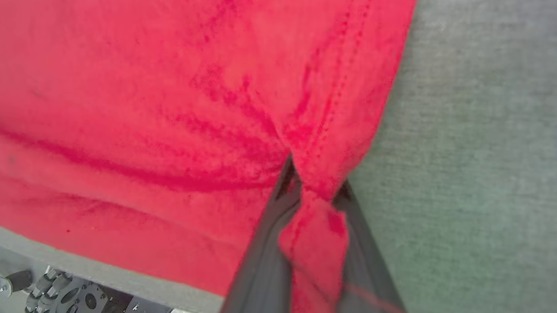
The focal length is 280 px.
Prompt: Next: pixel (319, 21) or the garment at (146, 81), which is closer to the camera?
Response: pixel (319, 21)

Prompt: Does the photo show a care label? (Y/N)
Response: N.

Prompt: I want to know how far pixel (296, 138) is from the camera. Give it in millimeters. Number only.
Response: 90

